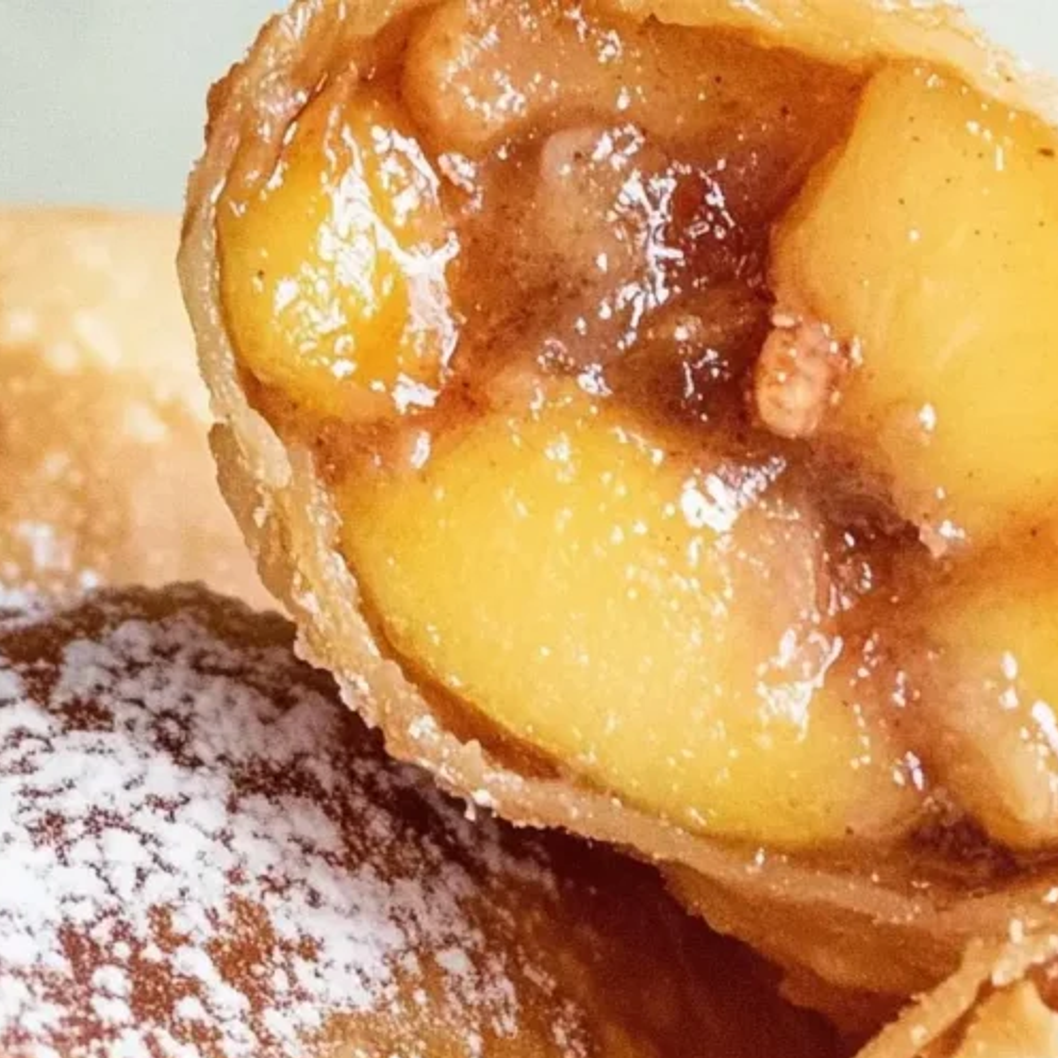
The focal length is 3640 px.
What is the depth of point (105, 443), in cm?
20.9
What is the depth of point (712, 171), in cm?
15.8
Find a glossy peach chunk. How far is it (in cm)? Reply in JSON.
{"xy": [633, 620], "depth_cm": 15.6}
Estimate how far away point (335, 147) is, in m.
0.156
